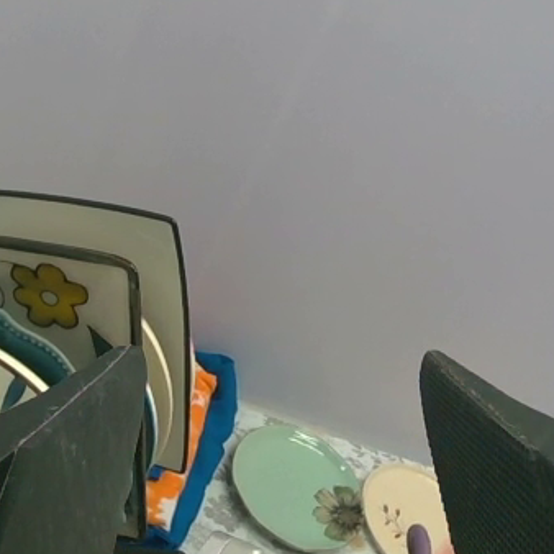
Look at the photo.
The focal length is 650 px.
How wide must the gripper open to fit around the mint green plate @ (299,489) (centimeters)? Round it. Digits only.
19
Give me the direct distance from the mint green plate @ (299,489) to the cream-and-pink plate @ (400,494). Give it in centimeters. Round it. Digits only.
18
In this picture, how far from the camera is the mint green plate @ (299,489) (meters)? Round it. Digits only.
0.88
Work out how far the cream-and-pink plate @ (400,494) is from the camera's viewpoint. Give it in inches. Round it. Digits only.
38
